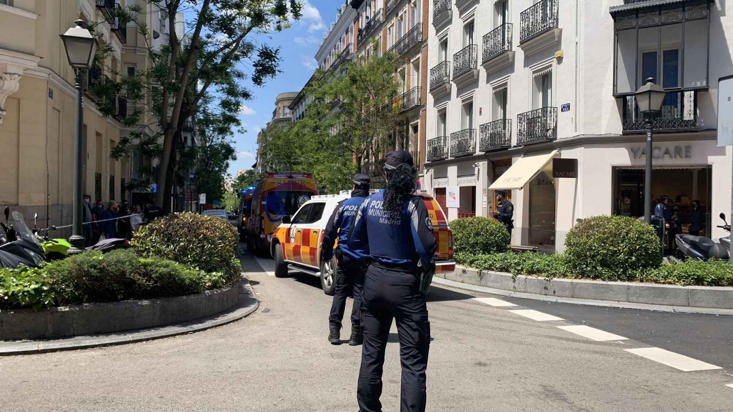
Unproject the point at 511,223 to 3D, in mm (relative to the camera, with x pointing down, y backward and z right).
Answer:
(539, -17844, 4505)

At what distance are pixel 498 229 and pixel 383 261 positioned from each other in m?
9.19

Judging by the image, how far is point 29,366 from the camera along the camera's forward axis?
5.46m

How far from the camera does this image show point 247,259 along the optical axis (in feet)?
58.1

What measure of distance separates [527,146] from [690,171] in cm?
511

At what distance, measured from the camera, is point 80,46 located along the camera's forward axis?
29.2 ft

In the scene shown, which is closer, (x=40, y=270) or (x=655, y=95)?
(x=40, y=270)

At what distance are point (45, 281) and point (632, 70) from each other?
16574mm

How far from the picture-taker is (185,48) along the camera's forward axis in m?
16.8

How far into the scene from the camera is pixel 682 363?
5.91m

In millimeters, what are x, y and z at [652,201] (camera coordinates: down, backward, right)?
(-138, -17641, 8770)

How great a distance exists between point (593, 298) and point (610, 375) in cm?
470

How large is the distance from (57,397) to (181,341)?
198cm

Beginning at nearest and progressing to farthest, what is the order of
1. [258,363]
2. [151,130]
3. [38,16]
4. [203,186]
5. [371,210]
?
[371,210] → [258,363] → [38,16] → [151,130] → [203,186]

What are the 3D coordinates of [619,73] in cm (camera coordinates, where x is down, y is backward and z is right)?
(-399, -1728, 760)

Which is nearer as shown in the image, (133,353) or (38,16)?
(133,353)

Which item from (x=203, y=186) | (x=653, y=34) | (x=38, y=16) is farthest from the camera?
(x=203, y=186)

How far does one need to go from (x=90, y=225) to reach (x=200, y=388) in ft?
39.9

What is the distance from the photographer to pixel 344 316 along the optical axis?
26.8 feet

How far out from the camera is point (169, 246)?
329 inches

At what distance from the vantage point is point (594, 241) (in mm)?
10141

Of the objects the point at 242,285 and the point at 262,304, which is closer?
the point at 262,304

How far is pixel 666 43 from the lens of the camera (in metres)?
17.1
